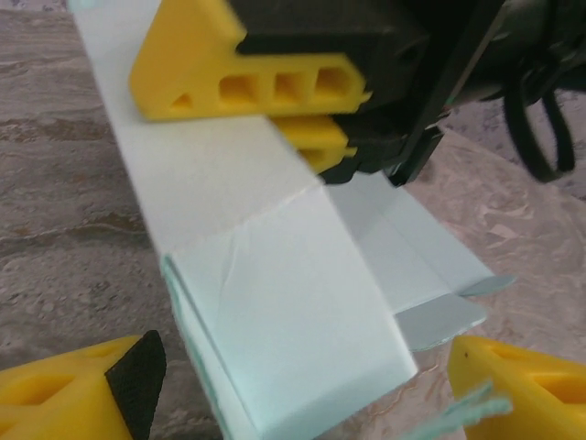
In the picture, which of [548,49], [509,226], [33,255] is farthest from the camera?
[509,226]

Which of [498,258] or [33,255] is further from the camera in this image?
[498,258]

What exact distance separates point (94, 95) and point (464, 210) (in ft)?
1.10

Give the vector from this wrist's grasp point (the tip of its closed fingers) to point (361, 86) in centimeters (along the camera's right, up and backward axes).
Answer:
(1.6, 7.0, -0.2)

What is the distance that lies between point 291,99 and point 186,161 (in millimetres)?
33

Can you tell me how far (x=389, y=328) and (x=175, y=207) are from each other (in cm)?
5.2

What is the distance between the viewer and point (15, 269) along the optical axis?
0.496 feet

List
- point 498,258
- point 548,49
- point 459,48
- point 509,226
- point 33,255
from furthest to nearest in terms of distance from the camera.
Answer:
point 509,226 → point 498,258 → point 33,255 → point 548,49 → point 459,48

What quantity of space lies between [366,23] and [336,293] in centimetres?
6.2

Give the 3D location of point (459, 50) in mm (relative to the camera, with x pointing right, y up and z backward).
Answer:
(41, 43, -91)

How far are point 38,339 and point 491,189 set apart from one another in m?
0.43

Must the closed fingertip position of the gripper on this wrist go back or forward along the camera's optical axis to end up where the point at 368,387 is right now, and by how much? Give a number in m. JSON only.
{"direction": "back", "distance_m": 0.022}

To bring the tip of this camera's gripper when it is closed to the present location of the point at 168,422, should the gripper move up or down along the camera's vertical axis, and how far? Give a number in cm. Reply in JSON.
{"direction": "down", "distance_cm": 3.7}

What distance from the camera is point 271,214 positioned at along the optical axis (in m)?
0.08

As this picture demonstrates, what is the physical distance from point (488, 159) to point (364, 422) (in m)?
0.44

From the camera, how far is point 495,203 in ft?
1.24

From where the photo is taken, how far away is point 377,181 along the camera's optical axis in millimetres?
313

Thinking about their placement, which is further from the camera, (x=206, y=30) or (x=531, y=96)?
(x=531, y=96)

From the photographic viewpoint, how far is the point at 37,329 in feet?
0.45

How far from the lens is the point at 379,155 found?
0.398ft

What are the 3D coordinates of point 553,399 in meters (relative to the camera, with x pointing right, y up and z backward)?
(0.044, -0.031, -0.061)

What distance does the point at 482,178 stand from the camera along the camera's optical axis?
1.387 ft

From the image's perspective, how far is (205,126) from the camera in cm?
9.6

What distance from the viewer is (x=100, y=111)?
0.26 metres

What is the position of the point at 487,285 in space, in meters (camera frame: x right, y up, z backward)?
(0.136, -0.046, -0.255)

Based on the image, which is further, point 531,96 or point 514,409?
point 531,96

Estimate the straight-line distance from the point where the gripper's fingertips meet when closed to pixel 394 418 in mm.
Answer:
92
